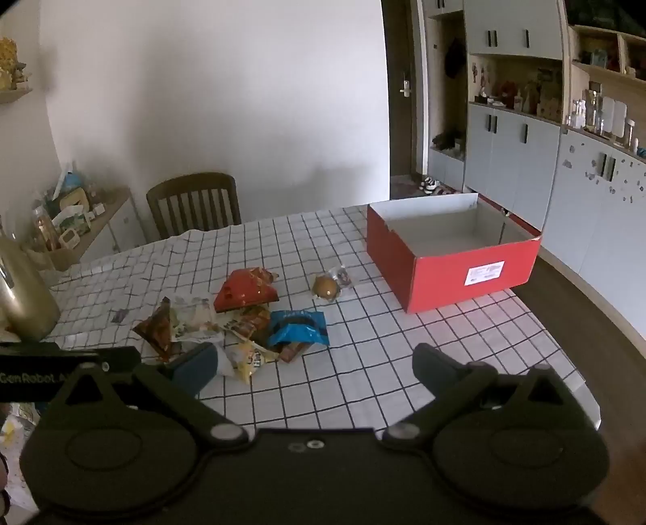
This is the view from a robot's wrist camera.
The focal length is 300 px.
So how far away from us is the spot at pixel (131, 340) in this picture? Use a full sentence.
From the viewpoint of this photo, the spot at pixel (131, 340) is 45.4 centimeters away.
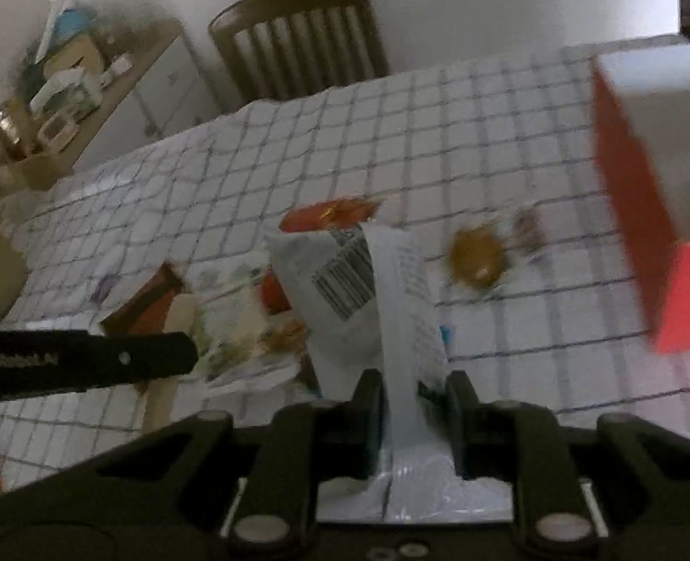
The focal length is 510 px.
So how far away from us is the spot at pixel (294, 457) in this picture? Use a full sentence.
From the viewpoint of this photo, the spot at pixel (294, 457) is 7.8 centimeters away.
